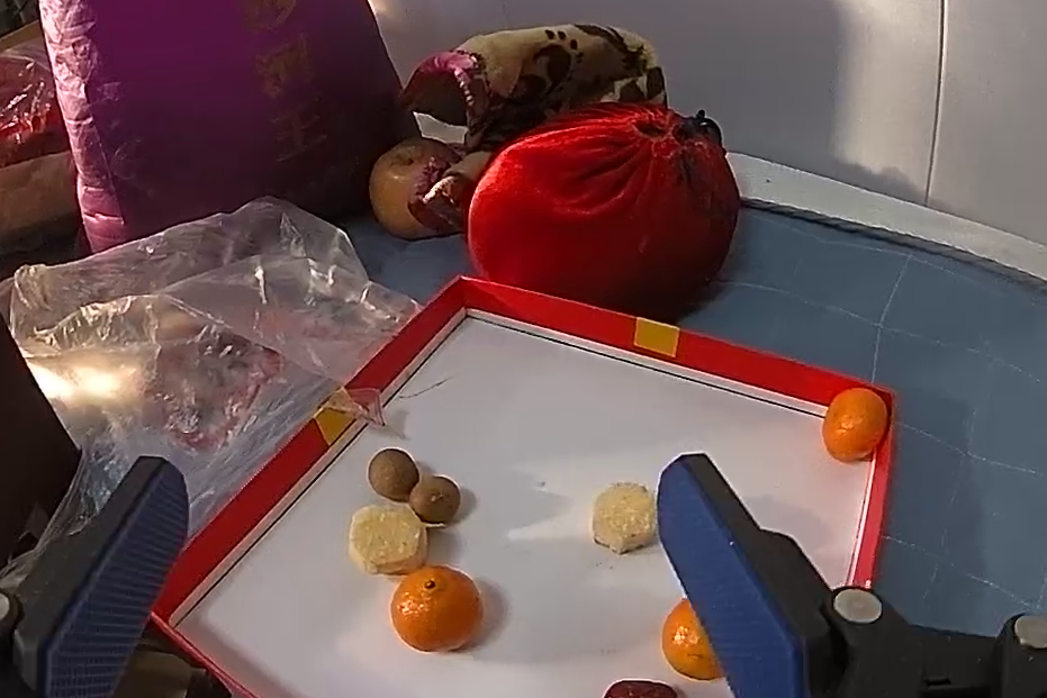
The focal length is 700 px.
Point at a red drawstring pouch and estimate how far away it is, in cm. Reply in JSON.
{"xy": [608, 206], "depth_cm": 38.3}
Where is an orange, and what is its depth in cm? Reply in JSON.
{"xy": [433, 601], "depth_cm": 23.6}
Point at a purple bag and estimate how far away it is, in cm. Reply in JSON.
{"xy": [220, 64], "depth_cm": 43.9}
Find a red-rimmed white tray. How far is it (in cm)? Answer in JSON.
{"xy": [526, 399], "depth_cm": 35.7}
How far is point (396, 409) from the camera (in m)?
0.363
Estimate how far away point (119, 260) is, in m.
0.445
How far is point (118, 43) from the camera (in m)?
0.411
